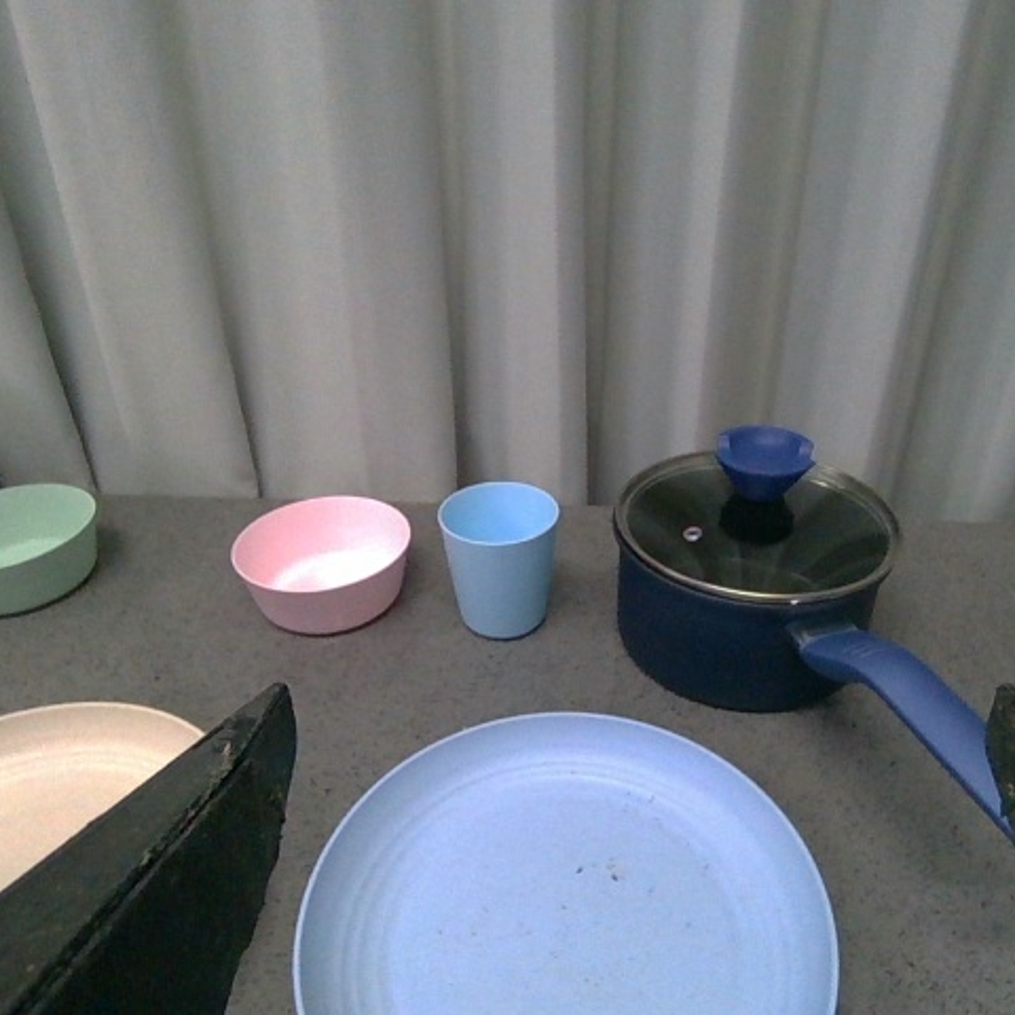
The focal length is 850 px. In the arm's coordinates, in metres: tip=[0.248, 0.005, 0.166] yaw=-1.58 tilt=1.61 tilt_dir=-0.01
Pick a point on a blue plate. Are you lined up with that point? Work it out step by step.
Blue plate: pixel (565, 878)
Going straight down, the gripper lands: below the image
Error right in the image: about -0.012 m
Error up in the image: about 0.194 m
Image right, in the arm's axes = (cos(yaw), sin(yaw)) = (cos(-1.58), sin(-1.58)) = (-0.009, -1.000)
Image up, in the arm's axes = (-sin(yaw), cos(yaw)) = (1.000, -0.009)
Move = error right * image right + error up * image up = -0.012 * (-0.009, -1.000) + 0.194 * (1.000, -0.009) = (0.194, 0.010) m
Goal = tip + move = (0.248, 0.005) + (0.194, 0.010) = (0.442, 0.015) m
Length of the move = sqrt(0.194^2 + 0.010^2) = 0.194 m
Lined up (within 0.02 m)? 0.194 >= 0.02, so no
